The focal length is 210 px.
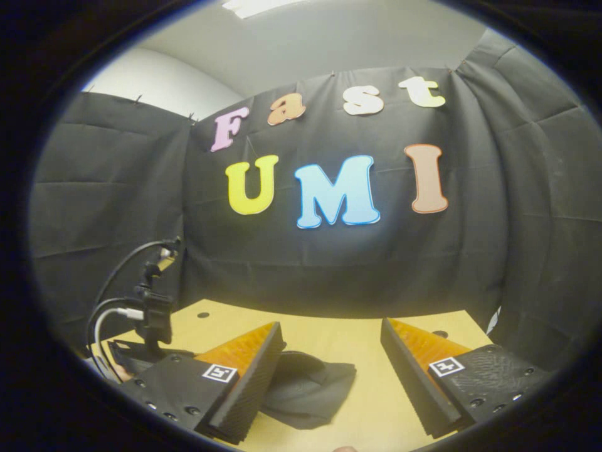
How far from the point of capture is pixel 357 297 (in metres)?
0.717

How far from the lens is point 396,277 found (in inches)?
26.30

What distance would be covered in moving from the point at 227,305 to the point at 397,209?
850 mm

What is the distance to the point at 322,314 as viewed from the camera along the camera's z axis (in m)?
0.769

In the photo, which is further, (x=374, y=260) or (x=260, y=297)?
(x=260, y=297)

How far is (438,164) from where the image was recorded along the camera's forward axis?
2.007 ft

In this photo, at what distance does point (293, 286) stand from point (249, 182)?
584 millimetres

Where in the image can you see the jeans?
[308,390]

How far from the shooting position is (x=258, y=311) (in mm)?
738

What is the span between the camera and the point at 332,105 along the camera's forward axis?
76.7 centimetres

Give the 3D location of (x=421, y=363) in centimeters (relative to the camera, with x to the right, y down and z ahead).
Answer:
(5.8, 8.1, 6.4)

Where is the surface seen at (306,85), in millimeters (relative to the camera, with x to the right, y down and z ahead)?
(-3, -871, 836)

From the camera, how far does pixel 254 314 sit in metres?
0.706

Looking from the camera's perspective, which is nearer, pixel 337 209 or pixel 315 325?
pixel 315 325

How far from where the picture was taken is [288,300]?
2.723 feet

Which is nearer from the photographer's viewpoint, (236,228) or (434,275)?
(434,275)

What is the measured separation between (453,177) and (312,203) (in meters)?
0.582

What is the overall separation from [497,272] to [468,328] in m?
0.335
